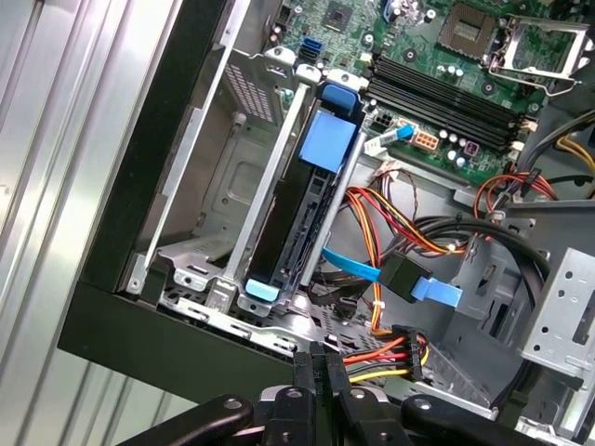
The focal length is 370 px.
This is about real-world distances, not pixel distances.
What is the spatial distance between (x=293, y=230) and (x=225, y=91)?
0.429 feet

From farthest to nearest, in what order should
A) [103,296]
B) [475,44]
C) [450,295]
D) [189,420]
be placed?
[475,44] > [103,296] > [450,295] > [189,420]

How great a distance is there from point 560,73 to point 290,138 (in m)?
0.262

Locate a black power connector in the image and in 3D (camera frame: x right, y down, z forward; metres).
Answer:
[409, 356], at (0.052, 0.060, 0.171)

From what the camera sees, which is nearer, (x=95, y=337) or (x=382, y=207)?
(x=95, y=337)

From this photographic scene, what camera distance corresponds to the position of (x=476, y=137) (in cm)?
31.8

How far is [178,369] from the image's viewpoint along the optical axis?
17.5 cm

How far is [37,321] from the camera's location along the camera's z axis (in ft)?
1.149

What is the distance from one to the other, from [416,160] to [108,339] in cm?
27.9

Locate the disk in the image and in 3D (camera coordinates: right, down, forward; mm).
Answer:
(300,218), at (2, -5, 191)

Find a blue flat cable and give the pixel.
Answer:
(405, 277)

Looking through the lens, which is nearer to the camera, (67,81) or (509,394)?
(509,394)

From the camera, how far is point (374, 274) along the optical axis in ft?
0.746

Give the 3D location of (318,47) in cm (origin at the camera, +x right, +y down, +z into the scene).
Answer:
(1.8, -15.5, 31.5)

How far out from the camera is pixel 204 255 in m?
0.228

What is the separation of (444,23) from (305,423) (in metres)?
0.346

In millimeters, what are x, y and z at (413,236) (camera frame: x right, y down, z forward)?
(84, 6, 268)

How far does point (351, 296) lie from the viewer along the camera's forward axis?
0.908ft

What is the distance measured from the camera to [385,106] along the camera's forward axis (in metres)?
0.321

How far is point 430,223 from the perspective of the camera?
292 mm
